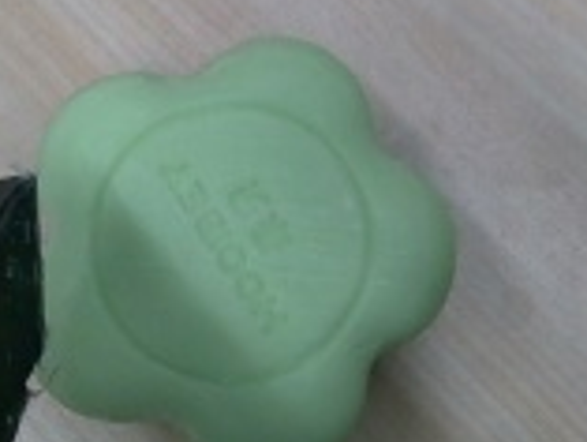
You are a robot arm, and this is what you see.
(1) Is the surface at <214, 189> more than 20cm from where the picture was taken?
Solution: Nope
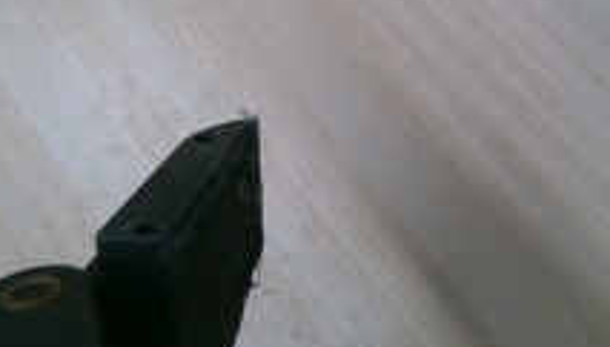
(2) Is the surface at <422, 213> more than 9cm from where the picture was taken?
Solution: Yep
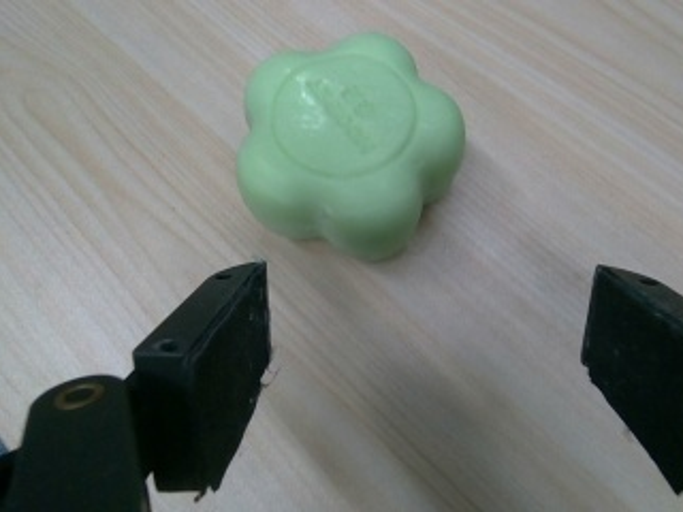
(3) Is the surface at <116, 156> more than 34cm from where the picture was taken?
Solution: Nope
